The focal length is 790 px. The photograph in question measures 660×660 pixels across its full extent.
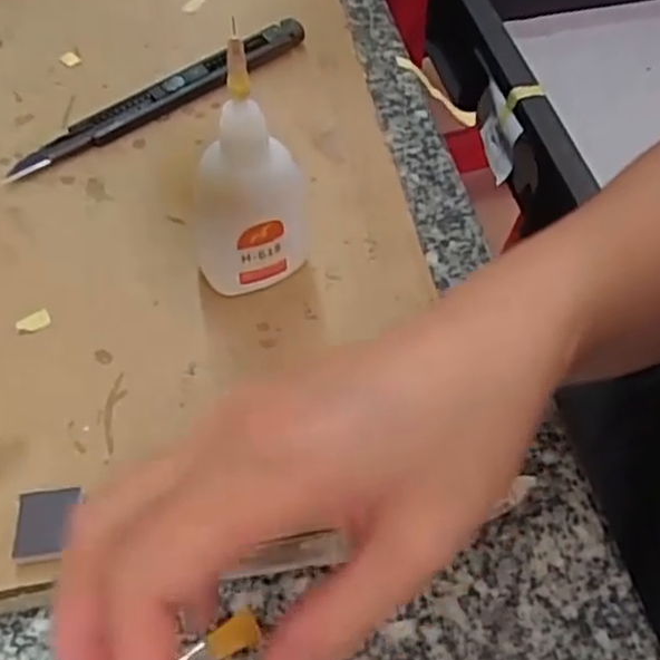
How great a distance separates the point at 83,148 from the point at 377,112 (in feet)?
0.46

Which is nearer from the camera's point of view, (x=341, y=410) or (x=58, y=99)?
(x=341, y=410)

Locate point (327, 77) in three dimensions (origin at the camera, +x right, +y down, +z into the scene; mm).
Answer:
(-1, -125, 384)

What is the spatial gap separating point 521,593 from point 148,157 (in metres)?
0.24

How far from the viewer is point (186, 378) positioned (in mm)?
288

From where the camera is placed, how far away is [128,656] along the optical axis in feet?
0.54

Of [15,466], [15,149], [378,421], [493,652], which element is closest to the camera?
[378,421]

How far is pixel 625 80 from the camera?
869 millimetres

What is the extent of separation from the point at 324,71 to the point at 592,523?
0.800ft

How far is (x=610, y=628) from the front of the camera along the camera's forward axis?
248 millimetres

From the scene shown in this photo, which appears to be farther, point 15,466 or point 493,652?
point 15,466

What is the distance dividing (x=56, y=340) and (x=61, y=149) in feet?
0.33

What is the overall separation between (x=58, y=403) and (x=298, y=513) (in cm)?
14.9

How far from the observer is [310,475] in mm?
165

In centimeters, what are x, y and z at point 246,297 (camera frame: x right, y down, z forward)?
(-3.3, -1.3, 30.8)

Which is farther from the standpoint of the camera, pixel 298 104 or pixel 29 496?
pixel 298 104

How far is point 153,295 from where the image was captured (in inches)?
12.20

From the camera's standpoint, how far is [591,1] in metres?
0.78

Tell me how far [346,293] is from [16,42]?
22.6cm

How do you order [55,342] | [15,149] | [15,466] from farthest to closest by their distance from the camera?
[15,149], [55,342], [15,466]

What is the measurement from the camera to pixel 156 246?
32.4 cm

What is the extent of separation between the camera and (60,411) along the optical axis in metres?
0.28

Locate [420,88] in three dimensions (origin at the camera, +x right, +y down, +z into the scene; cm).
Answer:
(4.5, -12.1, 38.8)
